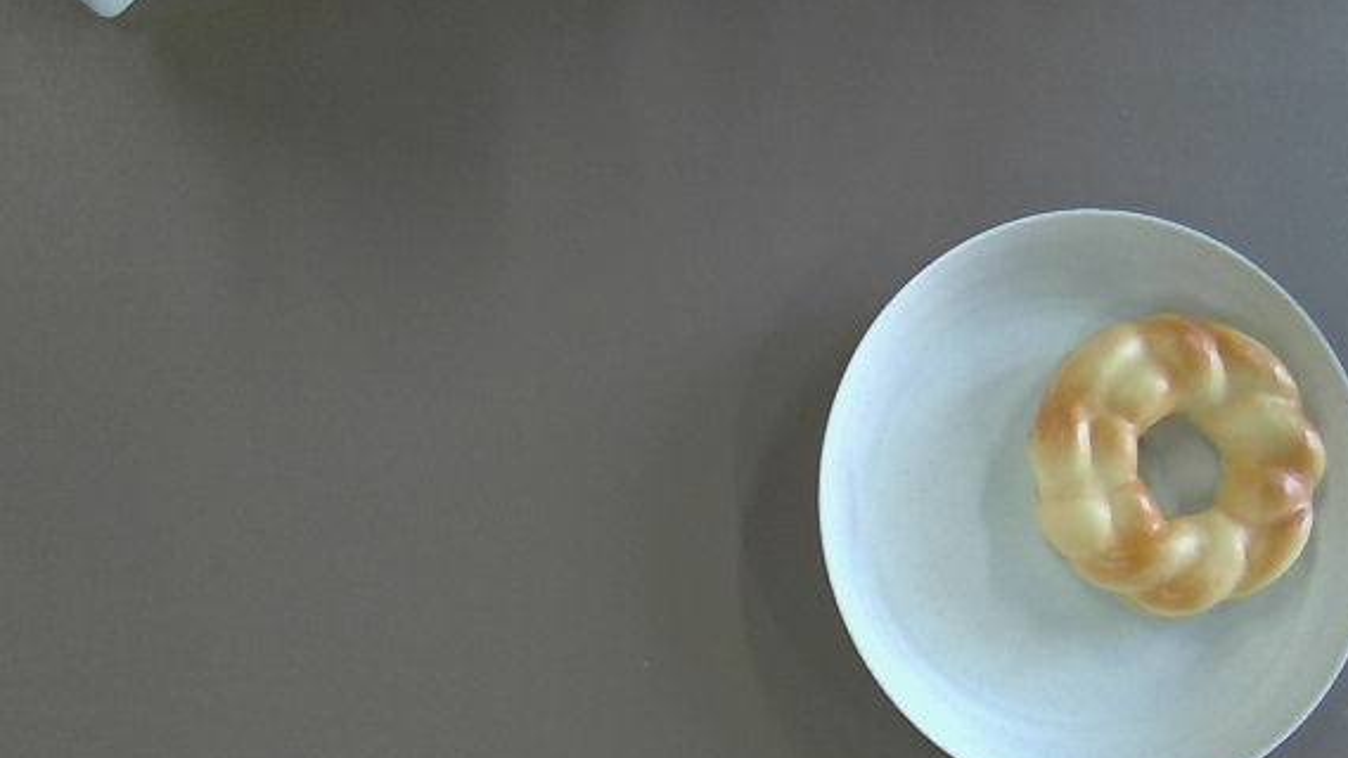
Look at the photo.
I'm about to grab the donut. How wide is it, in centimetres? 10.1 centimeters
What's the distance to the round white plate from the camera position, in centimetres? 39.0 centimeters
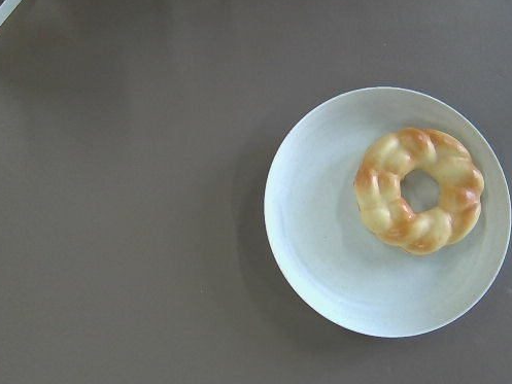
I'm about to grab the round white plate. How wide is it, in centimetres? 19.6 centimeters
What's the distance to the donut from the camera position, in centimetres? 37.9 centimeters
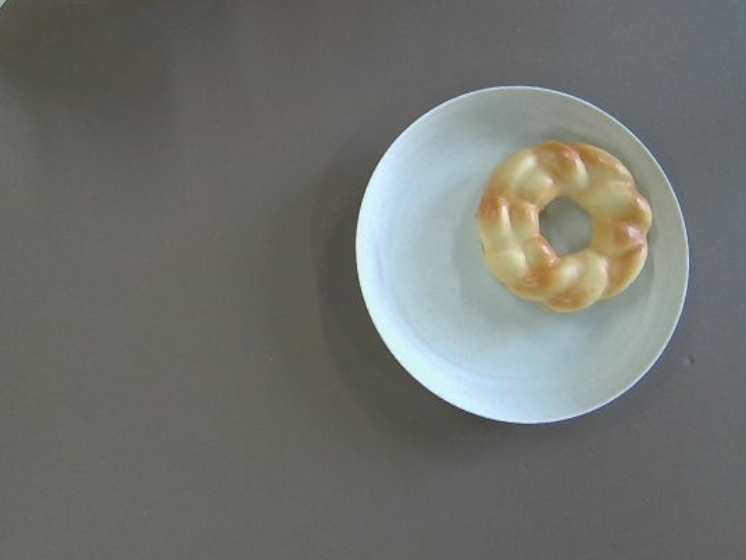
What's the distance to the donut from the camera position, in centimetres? 37.8 centimeters
